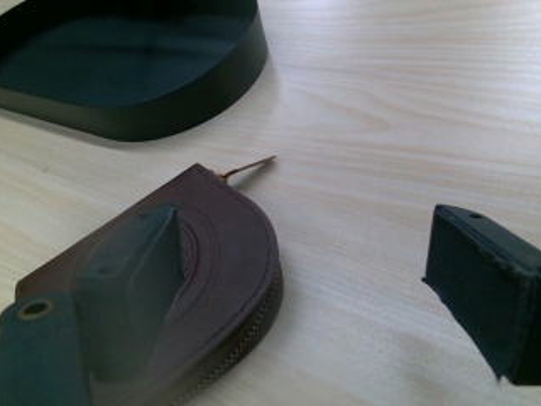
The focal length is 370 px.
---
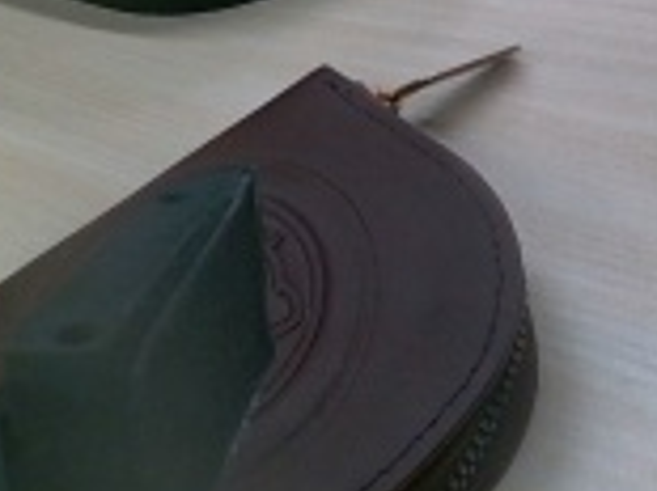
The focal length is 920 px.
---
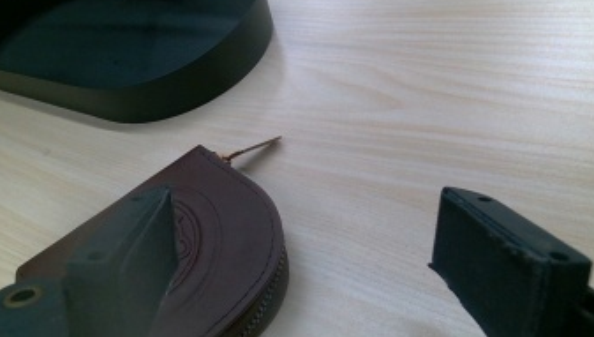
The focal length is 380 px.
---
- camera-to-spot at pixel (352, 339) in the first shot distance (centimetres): 14.2
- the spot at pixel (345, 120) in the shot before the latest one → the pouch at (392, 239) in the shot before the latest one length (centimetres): 3.0
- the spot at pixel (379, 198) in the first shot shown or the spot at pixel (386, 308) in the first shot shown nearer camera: spot at pixel (386, 308) in the first shot shown
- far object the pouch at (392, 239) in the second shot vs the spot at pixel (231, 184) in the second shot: pouch at (392, 239) in the second shot
